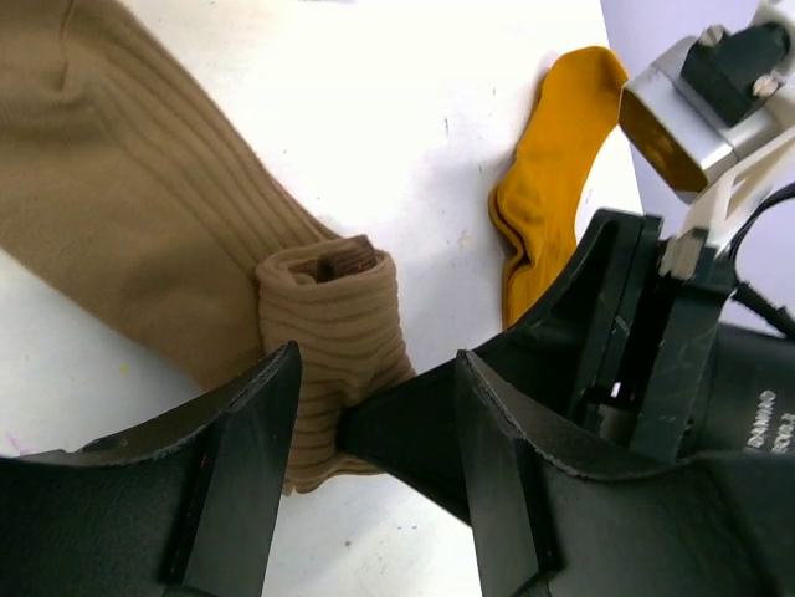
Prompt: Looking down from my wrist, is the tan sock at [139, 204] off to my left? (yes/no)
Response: Yes

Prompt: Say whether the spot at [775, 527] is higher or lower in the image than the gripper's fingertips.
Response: Lower

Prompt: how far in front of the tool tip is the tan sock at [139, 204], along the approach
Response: 3.7 centimetres

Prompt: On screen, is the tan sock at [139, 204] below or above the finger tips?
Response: Above

